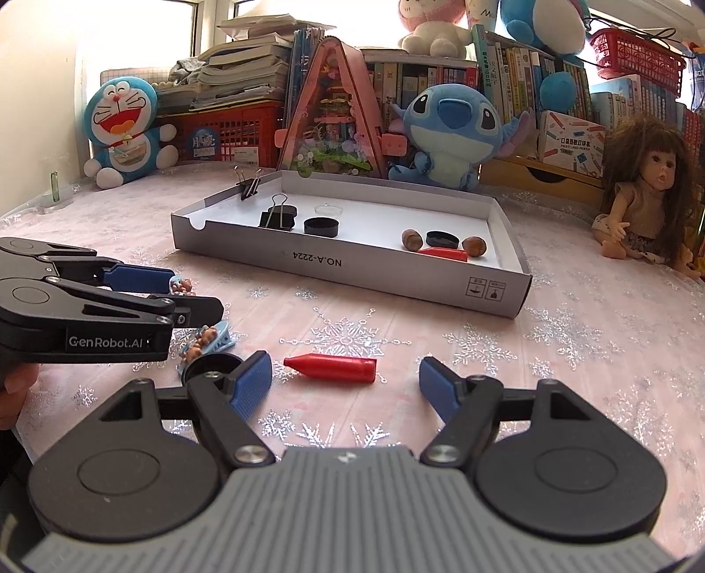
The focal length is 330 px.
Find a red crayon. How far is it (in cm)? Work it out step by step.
Position in the image: (343, 369)
Edge pixels: (283, 363), (375, 371)
Size in pixels = √((375 − 283)² + (371 − 363)²) = 92 px
Actual size ≈ 4.5 cm
Distance from the camera = focal length × actual size ÷ size in pixels = 330 × 4.5 ÷ 92 = 16.1 cm
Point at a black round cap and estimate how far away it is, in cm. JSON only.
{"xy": [441, 239], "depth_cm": 31.1}
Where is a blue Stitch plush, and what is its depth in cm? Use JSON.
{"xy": [454, 126], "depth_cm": 38.9}
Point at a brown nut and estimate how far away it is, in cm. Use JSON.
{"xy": [473, 245], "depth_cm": 28.9}
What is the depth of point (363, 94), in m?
0.43
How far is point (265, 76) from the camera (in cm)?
51.2
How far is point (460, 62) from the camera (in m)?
0.45
